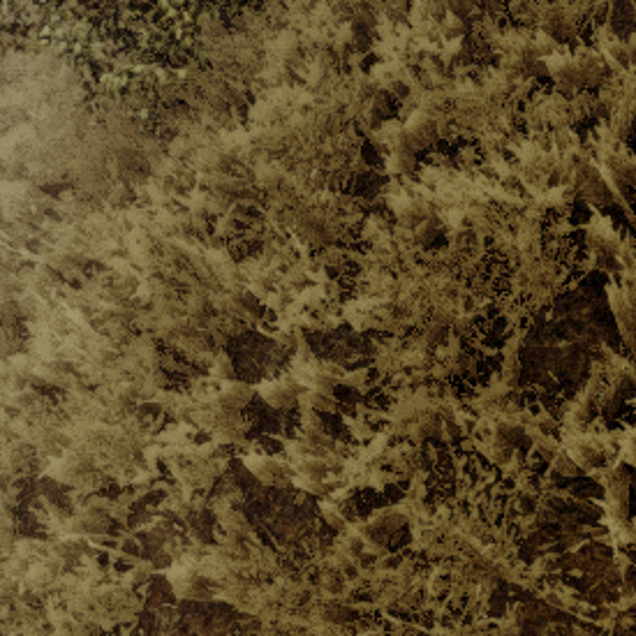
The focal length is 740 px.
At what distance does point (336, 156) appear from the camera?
366cm

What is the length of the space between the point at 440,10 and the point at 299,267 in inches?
63.7

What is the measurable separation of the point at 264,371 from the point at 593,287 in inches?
62.7

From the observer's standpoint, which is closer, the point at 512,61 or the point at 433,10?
the point at 512,61

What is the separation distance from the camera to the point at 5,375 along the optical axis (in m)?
4.48

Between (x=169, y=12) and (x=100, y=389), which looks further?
(x=100, y=389)

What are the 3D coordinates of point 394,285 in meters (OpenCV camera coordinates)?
(0.30, -0.14, 3.06)

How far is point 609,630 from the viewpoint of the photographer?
2573 millimetres

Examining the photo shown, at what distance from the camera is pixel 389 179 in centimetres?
393

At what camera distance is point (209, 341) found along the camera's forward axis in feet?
12.7

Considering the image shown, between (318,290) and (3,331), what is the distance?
2403 mm

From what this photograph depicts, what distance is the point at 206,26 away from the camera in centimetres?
500

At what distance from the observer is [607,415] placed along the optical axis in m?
2.82

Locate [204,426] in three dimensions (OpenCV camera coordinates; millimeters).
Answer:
(-540, 501, 3454)

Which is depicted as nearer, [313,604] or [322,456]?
[313,604]

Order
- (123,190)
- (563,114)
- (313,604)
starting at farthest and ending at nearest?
(123,190)
(563,114)
(313,604)

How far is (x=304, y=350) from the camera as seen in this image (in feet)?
11.4

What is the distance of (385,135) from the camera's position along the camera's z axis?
12.4 feet

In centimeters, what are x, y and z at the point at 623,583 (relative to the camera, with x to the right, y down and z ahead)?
(103, 90, 261)

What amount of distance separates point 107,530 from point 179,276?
4.48 feet

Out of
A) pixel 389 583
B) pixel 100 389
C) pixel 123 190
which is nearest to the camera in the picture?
pixel 389 583

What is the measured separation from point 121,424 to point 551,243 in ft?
7.64

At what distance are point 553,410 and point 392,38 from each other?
1940 millimetres
